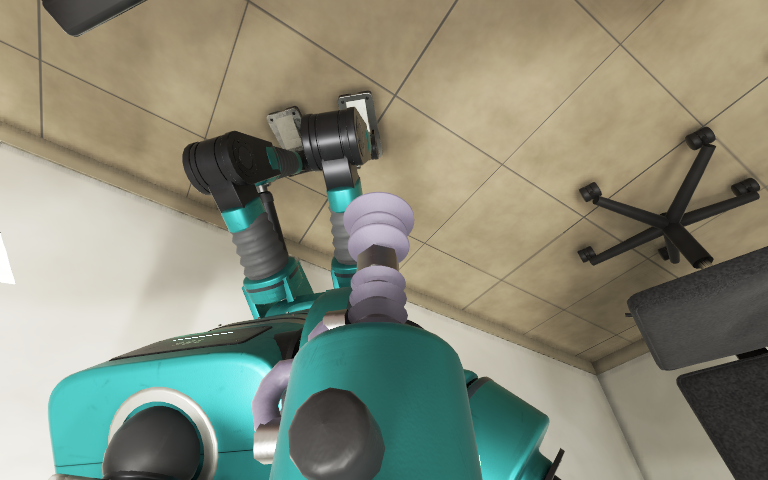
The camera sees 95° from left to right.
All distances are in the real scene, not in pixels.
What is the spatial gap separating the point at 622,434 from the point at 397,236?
218.5 cm

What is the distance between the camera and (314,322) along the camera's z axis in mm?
281

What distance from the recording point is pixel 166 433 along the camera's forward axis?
27.4 cm

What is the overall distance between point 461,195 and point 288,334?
947 millimetres

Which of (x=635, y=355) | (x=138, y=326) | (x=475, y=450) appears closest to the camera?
(x=475, y=450)

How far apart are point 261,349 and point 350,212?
0.746 feet

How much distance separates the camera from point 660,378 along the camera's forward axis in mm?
1678

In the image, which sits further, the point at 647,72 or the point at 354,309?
the point at 647,72

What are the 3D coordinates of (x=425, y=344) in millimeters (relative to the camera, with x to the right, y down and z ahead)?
(8, 21, 70)

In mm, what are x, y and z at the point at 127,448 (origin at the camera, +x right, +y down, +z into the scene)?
(-190, 154, 262)

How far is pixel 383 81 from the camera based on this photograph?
930 mm

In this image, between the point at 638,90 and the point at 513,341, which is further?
the point at 513,341

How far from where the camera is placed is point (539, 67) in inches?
35.79

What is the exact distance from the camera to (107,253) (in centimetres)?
93.5

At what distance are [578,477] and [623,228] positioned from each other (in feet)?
3.172

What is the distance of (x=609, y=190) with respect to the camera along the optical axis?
3.852 feet

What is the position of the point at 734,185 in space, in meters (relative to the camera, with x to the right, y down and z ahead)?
(1.129, -0.176, 1.144)

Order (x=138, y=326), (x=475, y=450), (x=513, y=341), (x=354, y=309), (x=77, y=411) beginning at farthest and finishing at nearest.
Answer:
(x=513, y=341)
(x=138, y=326)
(x=77, y=411)
(x=354, y=309)
(x=475, y=450)

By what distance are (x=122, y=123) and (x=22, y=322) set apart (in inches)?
22.20

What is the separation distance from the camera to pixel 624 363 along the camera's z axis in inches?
72.31

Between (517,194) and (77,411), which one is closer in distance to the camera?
(77,411)

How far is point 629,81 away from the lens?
0.935 m

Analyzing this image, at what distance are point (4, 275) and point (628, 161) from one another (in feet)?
4.523
